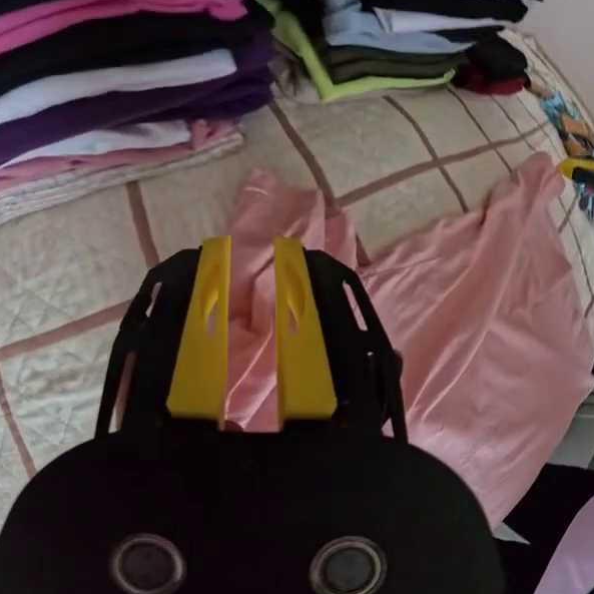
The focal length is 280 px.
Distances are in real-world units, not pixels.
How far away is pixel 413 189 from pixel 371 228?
0.095 metres

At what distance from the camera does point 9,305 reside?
17.8 centimetres

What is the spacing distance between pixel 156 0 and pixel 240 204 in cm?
18.2

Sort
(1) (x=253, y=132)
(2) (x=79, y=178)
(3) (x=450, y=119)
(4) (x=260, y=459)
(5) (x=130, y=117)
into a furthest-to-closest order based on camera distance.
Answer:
1. (3) (x=450, y=119)
2. (1) (x=253, y=132)
3. (2) (x=79, y=178)
4. (5) (x=130, y=117)
5. (4) (x=260, y=459)

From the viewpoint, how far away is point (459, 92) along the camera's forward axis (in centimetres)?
42.8

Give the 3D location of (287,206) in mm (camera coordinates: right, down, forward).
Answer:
(-7, -83, 253)

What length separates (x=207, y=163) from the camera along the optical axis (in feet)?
0.853

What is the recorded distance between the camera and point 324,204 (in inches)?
10.32

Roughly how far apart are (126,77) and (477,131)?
56.2cm

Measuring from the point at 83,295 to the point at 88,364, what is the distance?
2.47 inches

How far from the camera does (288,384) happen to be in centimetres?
7.3

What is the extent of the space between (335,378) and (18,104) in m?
0.208

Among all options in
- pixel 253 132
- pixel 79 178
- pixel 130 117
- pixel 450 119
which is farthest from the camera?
pixel 450 119

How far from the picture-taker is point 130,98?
0.132 meters

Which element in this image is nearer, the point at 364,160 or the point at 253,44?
the point at 253,44

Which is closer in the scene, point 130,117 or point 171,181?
point 130,117

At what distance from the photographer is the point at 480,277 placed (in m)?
0.338

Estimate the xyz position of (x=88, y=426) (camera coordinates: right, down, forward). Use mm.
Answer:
(-178, 128, 197)

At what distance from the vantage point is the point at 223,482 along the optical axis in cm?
4.9

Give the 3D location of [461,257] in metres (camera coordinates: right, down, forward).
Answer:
(0.212, -0.041, 0.331)

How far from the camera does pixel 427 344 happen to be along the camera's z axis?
11.82 inches

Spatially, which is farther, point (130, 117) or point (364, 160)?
point (364, 160)

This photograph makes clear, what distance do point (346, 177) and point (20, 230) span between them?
368 mm
